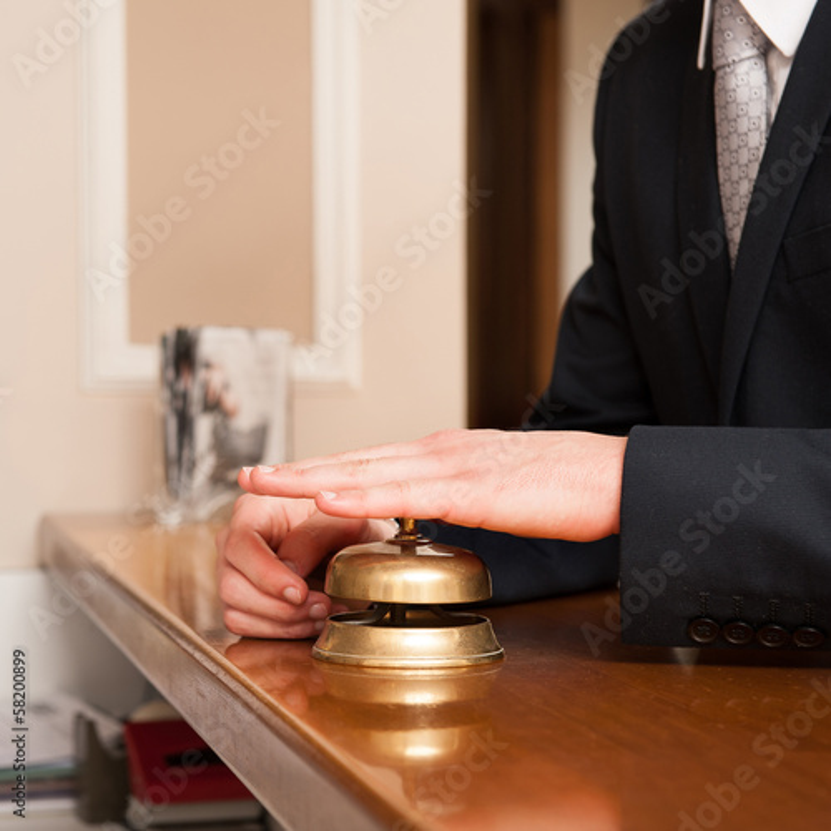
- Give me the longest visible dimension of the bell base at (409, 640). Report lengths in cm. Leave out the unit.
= 8.0
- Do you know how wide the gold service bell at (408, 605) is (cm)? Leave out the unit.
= 7.4
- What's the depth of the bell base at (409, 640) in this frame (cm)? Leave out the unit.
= 80.1
